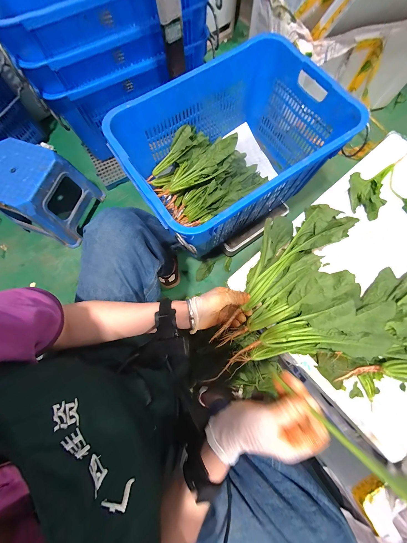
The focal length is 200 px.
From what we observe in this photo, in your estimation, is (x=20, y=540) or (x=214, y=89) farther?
(x=214, y=89)

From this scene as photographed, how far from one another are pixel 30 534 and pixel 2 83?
3.786 ft

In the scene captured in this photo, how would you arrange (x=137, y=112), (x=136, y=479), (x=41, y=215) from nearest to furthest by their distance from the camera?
(x=136, y=479)
(x=137, y=112)
(x=41, y=215)

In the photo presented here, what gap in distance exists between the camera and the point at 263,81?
2.203 feet

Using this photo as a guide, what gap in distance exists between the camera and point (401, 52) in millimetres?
765

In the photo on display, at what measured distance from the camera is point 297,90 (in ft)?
2.08

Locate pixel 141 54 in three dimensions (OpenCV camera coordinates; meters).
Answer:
(-0.189, -0.664, 0.618)

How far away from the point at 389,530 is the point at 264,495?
29.3cm

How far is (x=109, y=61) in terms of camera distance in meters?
0.60

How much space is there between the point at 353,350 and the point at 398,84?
1.24 metres

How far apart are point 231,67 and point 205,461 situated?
917 mm

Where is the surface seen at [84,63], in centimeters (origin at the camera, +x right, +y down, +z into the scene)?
(-33.8, -58.8, 57.3)

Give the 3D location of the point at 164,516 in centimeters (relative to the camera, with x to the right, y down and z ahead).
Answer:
(-5.0, 31.7, 26.2)

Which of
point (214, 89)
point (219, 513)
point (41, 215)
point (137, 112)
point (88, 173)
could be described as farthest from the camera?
point (88, 173)

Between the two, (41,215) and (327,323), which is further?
(41,215)

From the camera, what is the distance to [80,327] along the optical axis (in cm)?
33.9

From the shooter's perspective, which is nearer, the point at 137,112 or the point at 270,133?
the point at 137,112

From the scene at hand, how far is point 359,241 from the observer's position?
0.50 metres

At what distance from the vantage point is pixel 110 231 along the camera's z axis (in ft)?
1.09

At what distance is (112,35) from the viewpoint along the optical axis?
54.8 centimetres

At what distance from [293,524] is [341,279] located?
407 mm

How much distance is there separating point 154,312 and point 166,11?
0.70 m

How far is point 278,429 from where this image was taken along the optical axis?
0.24 metres
